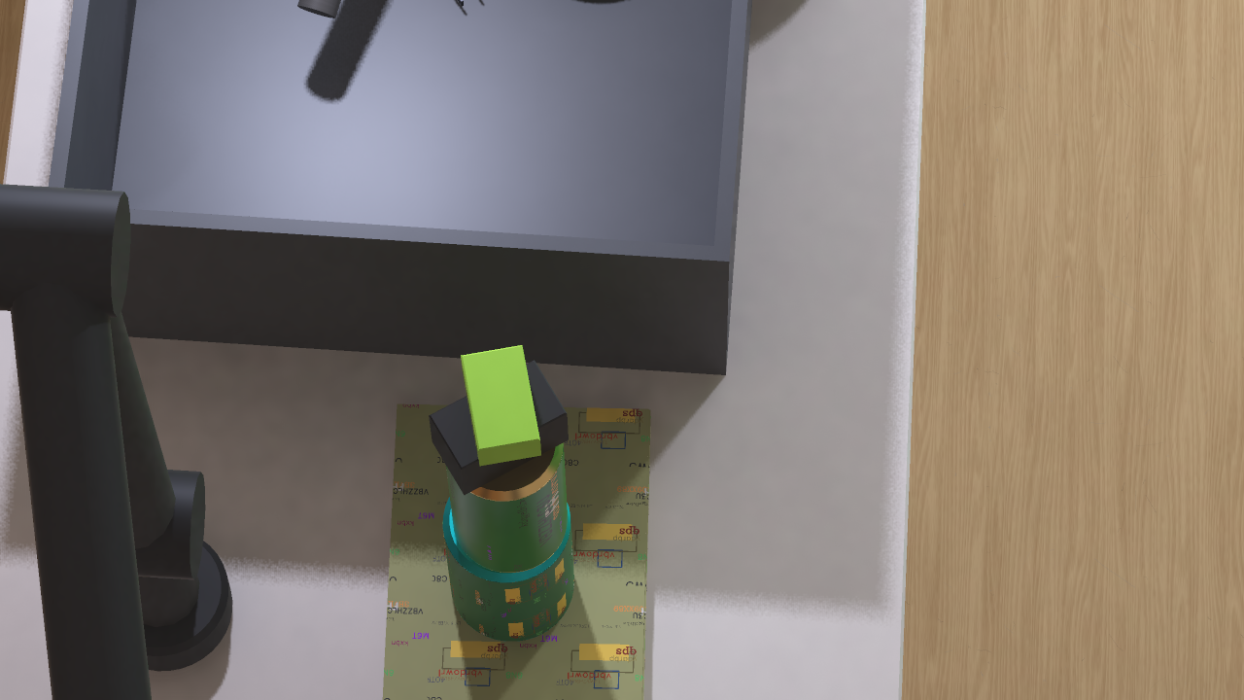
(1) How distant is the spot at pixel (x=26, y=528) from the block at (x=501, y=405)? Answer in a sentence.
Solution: I get 0.43 m.
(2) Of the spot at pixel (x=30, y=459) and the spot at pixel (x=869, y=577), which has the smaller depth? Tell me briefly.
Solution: The spot at pixel (x=30, y=459), I think.
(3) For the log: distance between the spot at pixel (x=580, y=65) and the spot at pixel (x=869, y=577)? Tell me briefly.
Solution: ~0.39 m
